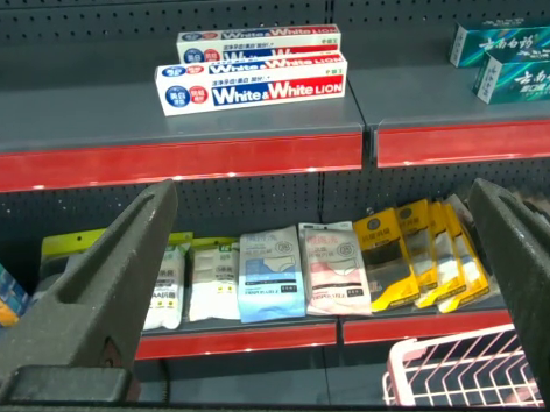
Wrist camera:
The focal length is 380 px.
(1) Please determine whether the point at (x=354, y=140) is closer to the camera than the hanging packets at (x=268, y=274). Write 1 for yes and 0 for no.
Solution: 1
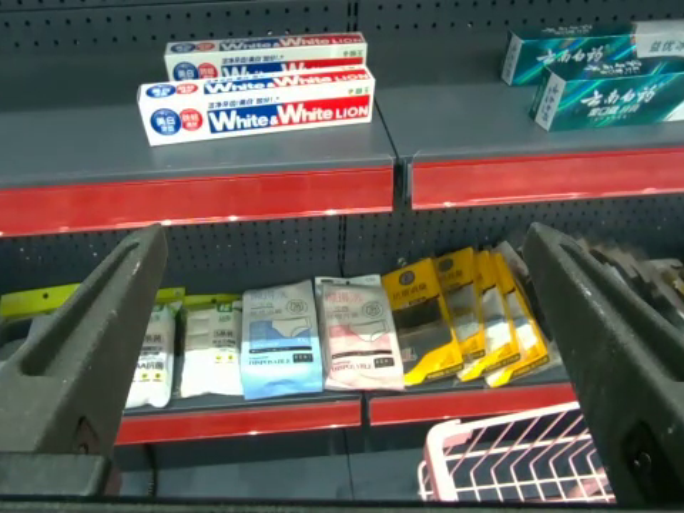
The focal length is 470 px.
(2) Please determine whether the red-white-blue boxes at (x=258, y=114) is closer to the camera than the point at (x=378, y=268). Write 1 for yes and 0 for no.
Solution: 1
